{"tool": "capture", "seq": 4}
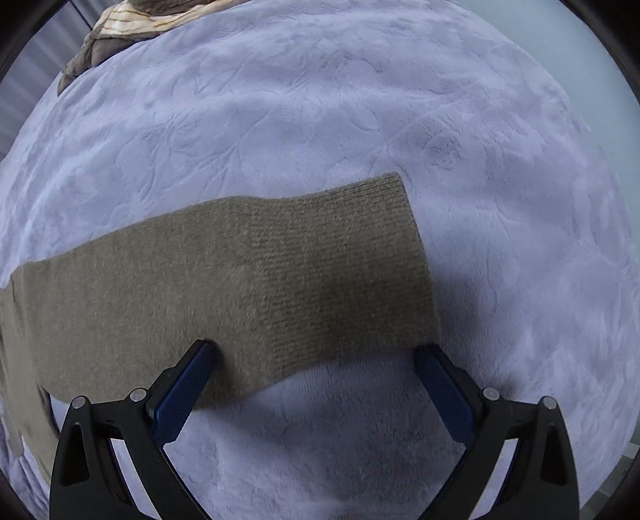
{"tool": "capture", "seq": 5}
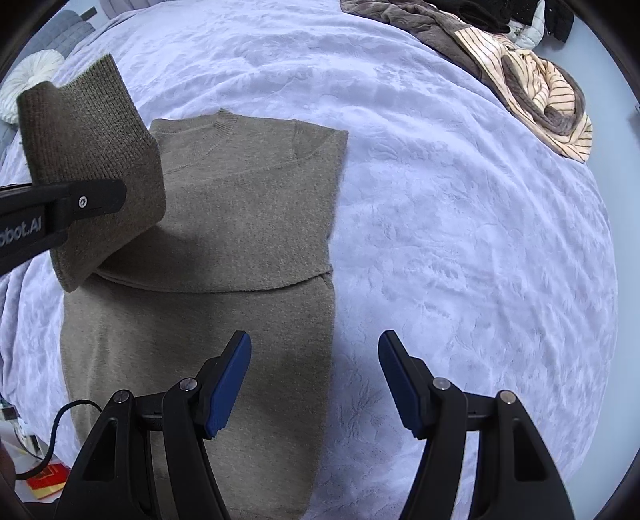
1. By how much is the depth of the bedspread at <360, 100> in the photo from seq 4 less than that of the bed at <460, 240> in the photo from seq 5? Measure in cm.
14.4 centimeters
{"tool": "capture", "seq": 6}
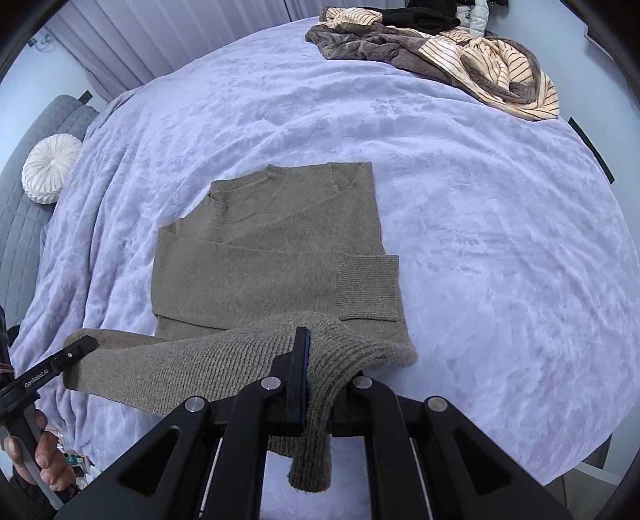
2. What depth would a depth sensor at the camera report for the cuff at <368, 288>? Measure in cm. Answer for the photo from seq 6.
About 29.9 centimeters
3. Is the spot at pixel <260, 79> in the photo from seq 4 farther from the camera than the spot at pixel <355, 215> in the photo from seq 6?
Nope
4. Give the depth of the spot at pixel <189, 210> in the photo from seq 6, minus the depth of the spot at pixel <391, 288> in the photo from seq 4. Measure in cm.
34.3 centimeters
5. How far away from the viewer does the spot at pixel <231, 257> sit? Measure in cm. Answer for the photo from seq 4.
About 10.0 centimeters
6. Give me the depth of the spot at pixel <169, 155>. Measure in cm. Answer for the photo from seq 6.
About 51.2 centimeters
